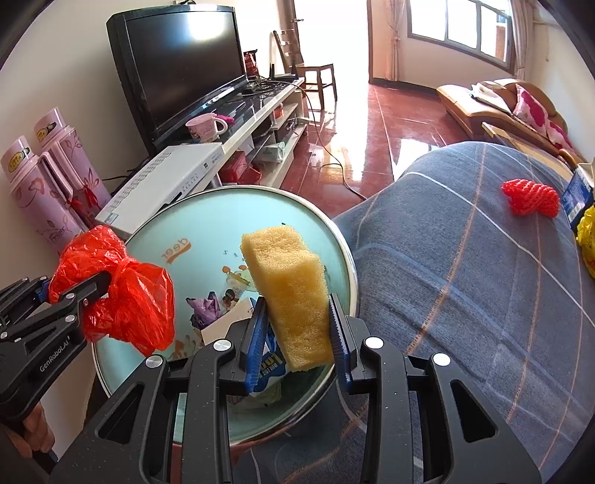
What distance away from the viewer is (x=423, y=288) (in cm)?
11.6

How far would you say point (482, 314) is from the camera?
0.100 metres

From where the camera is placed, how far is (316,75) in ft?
5.455

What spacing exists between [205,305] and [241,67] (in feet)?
3.987

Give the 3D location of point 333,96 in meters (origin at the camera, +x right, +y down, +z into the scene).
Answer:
(0.410, -1.533, 2.010)

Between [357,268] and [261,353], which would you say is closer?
[261,353]

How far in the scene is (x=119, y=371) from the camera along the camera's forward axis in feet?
0.417

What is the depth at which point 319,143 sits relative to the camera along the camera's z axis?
148.9cm

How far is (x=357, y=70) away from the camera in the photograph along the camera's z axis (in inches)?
99.62

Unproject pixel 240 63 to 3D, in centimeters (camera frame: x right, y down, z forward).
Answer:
(-28.0, -94.7, 90.5)

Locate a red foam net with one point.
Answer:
(531, 201)

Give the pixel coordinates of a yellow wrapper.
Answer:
(587,238)

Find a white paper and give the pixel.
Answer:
(227,324)

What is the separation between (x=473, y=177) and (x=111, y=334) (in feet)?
1.128

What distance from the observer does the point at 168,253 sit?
230 millimetres

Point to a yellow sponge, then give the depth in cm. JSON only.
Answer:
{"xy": [293, 290], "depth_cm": 10.1}

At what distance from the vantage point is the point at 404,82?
239.3 centimetres

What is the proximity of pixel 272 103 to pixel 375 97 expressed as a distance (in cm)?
196.9

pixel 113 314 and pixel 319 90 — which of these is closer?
pixel 113 314

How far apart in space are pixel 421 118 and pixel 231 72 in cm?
184.7

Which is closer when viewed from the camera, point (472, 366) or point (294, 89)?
point (472, 366)

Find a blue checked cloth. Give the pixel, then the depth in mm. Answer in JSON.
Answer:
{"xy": [464, 282], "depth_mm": 114}

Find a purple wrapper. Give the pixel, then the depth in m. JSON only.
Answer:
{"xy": [202, 317], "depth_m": 0.252}
